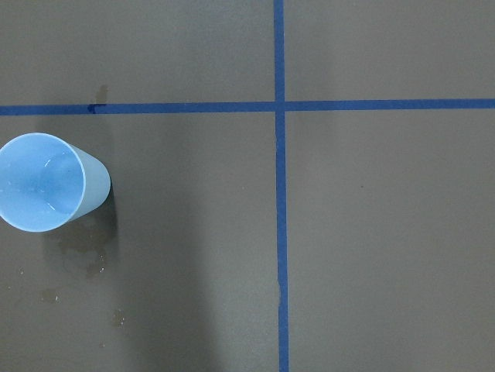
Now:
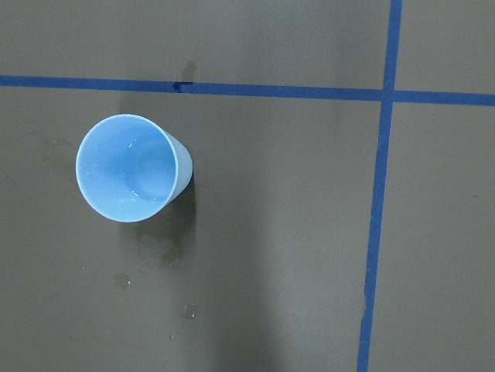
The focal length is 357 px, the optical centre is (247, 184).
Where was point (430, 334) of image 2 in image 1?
[338, 312]
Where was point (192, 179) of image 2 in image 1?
[111, 192]
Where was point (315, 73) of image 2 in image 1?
[216, 90]
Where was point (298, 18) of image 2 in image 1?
[197, 43]
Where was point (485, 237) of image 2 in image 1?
[373, 221]
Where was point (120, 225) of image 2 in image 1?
[43, 241]
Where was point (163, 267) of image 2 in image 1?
[89, 279]
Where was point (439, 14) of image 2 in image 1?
[315, 36]
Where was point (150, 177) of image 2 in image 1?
[70, 193]
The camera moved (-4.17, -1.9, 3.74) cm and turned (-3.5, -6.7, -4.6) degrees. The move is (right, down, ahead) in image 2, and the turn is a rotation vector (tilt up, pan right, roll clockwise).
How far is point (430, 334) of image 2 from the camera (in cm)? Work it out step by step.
In image 1: (338, 312)
Lens distortion: small
Corrected for the turn = (338, 312) rotated by (3.5, 6.7, 4.6) degrees = (372, 301)
Parallax in x = 372 - 430 = -58 px
Pixels from centre = 372 - 247 = 125 px
Depth = (focal length * move right - pixels from centre * move ahead) / parallax = (357 * (-4.17) - 125 * 3.74) / (-58) = (-1488.69 - 467.5) / (-58) = -1956.19 / (-58) = 33.7 cm
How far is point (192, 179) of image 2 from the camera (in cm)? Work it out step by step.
In image 1: (111, 192)
Lens distortion: small
Corrected for the turn = (111, 192) rotated by (3.5, 6.7, 4.6) degrees = (157, 161)
Parallax in x = 157 - 192 = -35 px
Pixels from centre = 157 - 247 = -90 px
Depth = (focal length * move right - pixels from centre * move ahead) / parallax = (357 * (-4.17) - (-90) * 3.74) / (-35) = (-1488.69 - (-336.6)) / (-35) = -1152.09 / (-35) = 32.9 cm
